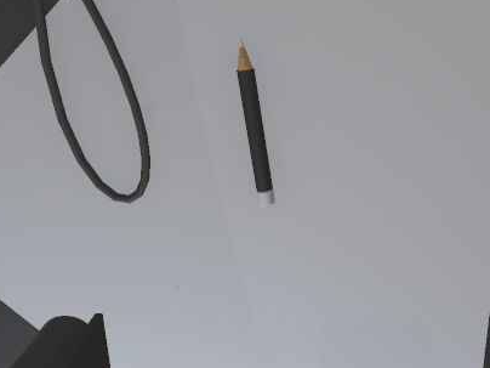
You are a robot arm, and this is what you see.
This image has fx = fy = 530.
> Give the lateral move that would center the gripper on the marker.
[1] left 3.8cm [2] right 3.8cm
1
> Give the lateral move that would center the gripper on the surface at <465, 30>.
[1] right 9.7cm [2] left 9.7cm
1
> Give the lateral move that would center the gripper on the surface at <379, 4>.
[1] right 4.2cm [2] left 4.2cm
1
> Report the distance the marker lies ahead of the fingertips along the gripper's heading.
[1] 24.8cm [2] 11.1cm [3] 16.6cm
1
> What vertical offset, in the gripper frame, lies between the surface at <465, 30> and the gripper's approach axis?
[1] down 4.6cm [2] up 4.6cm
2
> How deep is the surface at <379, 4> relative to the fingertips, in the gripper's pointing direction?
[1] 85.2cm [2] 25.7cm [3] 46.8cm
2
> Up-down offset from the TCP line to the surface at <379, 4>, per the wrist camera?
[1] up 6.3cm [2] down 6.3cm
1
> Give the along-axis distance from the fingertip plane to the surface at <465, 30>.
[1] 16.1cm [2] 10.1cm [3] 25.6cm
3
